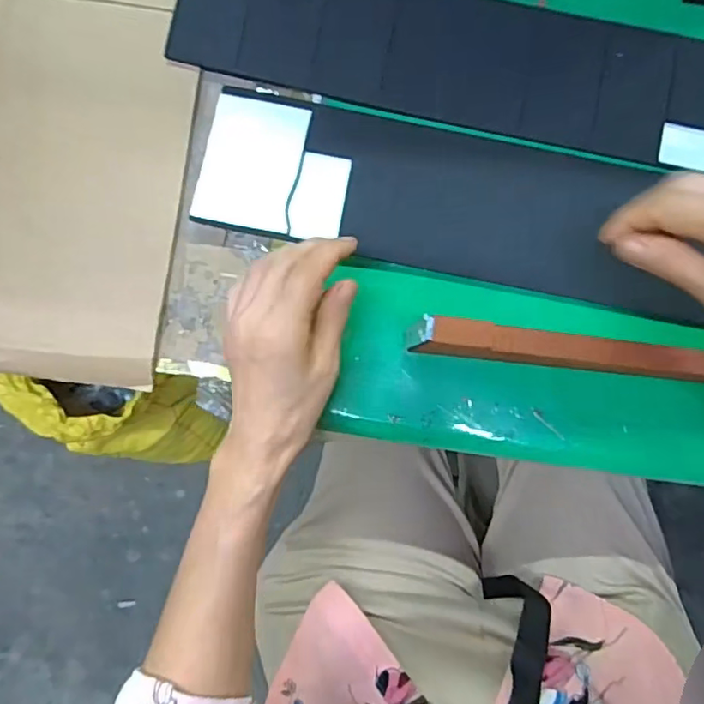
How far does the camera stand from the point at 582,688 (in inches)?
14.81

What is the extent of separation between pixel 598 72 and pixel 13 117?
1.308 ft

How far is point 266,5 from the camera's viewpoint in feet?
1.286

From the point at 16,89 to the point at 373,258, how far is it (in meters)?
0.267

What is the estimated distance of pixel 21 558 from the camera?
1.052 meters

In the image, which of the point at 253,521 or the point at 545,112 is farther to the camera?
the point at 545,112

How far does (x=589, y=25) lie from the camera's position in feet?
1.254

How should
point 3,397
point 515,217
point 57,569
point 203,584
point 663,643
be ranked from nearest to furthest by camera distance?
1. point 203,584
2. point 515,217
3. point 663,643
4. point 3,397
5. point 57,569

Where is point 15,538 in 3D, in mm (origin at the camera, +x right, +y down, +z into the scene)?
(-584, 324, 1049)

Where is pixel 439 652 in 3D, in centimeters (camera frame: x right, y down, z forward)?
(6.6, 21.8, 41.7)

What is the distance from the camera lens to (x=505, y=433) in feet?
1.217

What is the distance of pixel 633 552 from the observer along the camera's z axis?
45.9cm

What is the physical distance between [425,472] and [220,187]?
0.318 m

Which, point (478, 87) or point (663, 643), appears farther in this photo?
point (663, 643)

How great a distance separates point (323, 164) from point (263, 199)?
0.152 feet

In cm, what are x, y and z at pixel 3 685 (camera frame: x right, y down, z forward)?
(-59.7, 57.4, 104.3)

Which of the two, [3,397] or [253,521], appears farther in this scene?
[3,397]

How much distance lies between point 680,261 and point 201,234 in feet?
0.960

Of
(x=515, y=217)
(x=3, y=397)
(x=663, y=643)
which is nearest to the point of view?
(x=515, y=217)

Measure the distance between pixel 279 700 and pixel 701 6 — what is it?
60.9cm

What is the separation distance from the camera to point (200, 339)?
384mm

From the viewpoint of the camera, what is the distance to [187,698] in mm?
299

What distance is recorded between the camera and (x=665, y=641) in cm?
42.9
